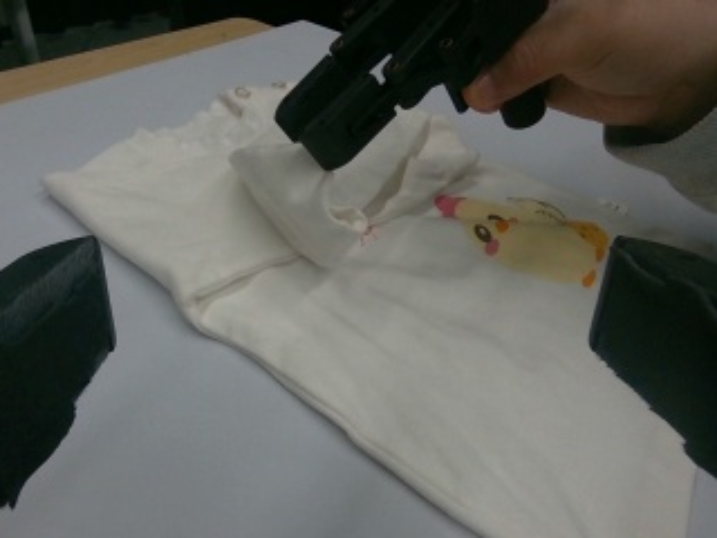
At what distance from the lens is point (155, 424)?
17.7cm

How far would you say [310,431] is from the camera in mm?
189

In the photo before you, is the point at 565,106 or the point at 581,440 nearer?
the point at 581,440

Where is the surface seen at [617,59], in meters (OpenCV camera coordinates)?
(0.115, -0.094, 0.227)

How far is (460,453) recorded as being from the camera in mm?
193

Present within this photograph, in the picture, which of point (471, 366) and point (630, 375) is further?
point (471, 366)

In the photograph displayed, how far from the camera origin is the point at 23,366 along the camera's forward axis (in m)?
0.059

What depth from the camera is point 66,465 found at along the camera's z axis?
0.159 m

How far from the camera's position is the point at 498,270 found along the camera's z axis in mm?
287

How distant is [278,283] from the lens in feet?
0.789

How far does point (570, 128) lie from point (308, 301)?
36.2 cm

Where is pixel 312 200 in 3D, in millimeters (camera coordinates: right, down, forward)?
(-22, -32, 227)

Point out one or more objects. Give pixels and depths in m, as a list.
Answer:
- shirt [467,370]: 0.225 m

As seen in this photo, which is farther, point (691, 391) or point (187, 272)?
point (187, 272)

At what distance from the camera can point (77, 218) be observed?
0.247 meters

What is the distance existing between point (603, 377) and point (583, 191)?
0.194 m

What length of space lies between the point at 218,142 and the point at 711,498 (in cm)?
31.9

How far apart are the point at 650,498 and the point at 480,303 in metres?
0.107
